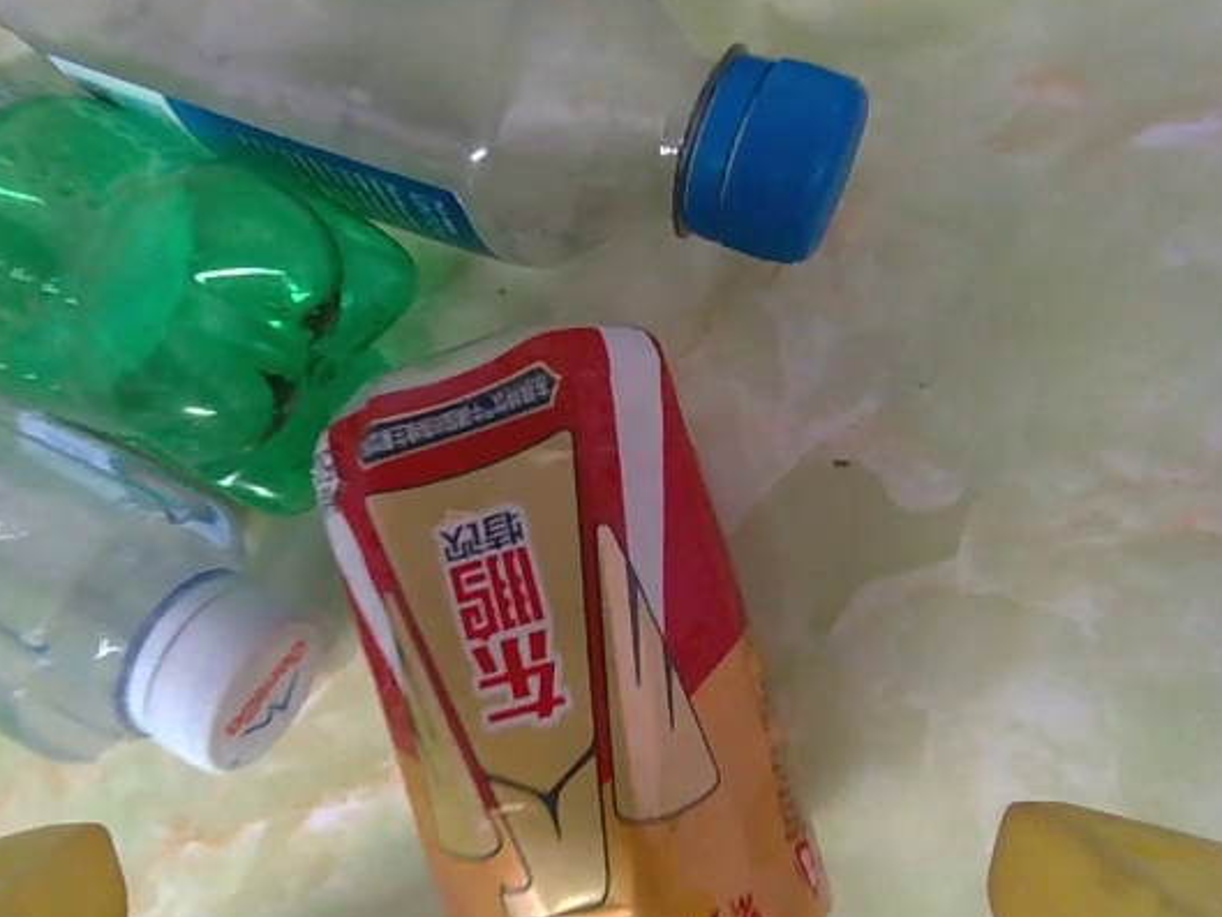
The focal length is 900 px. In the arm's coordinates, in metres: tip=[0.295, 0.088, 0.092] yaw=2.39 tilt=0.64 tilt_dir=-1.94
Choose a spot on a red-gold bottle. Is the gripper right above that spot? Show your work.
Red-gold bottle: pixel (567, 691)
Going straight down, the gripper lands at: (605, 816)
Offset right in the image ≈ -0.004 m
Offset up in the image ≈ 0.016 m
Image right, in the arm's axes = (cos(yaw), sin(yaw)) = (cos(2.39), sin(2.39)) = (-0.731, 0.683)
Image up, in the arm's axes = (-sin(yaw), cos(yaw)) = (-0.683, -0.731)
Move = offset right · image right + offset up · image up = -0.004 · (-0.731, 0.683) + 0.016 · (-0.683, -0.731) = (-0.008, -0.014) m
Target = tip + move = (0.295, 0.088) + (-0.008, -0.014) = (0.287, 0.074) m
Length of the move = √((-0.008)² + (-0.014)²) = 0.016 m
Lined up (within 0.02 m)? 0.016 < 0.02, so yes
